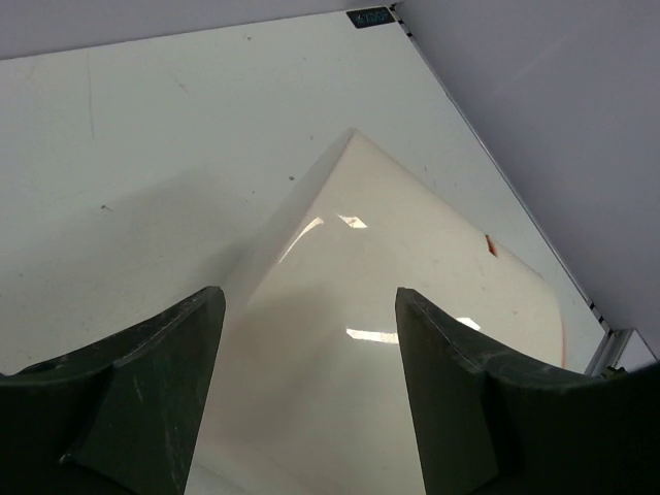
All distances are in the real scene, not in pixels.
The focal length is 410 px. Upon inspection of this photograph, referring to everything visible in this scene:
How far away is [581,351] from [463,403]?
709 millimetres

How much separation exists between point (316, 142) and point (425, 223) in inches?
13.49

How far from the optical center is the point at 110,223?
37.4cm

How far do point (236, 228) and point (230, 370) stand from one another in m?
0.280

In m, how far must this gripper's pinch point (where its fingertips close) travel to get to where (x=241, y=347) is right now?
0.041

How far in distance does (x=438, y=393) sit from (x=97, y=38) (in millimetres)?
491

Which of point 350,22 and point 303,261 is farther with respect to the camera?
point 350,22

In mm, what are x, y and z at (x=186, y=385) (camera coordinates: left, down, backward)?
(38, 37, -112)

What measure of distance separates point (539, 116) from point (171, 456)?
770 mm

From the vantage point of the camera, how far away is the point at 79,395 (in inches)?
2.52

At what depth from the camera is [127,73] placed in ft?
1.412

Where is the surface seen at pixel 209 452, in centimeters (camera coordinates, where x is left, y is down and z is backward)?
(5.1, 9.1, -18.3)

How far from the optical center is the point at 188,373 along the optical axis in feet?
0.373

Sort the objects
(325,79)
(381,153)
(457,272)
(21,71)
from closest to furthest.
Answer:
(457,272) → (381,153) → (21,71) → (325,79)

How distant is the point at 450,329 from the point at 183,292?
1.079ft

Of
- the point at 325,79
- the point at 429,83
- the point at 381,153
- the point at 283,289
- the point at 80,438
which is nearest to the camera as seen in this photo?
the point at 80,438

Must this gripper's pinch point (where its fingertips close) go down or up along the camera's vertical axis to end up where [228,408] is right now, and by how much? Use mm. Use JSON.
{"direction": "down", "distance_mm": 50}

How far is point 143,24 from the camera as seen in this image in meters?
0.439

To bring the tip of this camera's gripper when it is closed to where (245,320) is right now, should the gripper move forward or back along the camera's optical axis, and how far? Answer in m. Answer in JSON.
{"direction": "forward", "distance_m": 0.020}

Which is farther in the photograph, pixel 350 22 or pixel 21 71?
pixel 350 22

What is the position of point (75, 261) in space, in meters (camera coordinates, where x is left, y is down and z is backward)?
(0.214, 0.009, -0.349)

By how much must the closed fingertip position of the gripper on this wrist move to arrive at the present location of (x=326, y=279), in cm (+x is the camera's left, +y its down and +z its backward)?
(-0.7, -0.4, -2.8)

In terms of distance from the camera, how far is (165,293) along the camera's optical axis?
377 mm

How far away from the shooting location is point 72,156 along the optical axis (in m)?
0.376

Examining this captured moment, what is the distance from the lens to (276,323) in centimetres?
17.1

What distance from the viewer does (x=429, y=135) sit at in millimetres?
648

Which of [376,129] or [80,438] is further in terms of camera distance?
[376,129]
